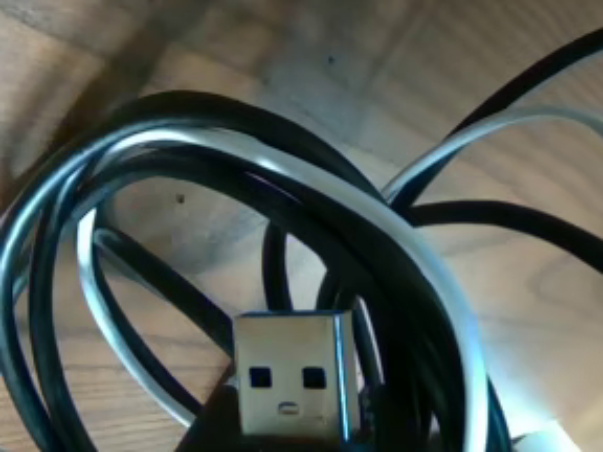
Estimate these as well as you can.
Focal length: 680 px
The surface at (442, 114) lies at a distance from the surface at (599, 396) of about 79.8 cm.
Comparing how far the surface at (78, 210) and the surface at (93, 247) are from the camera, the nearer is the surface at (78, 210).
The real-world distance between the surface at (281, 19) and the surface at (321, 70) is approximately 2.0 cm.
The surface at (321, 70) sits 15.4 cm from the camera.
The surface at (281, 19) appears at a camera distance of 13.7 cm.
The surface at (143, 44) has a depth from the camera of 12.5 cm.
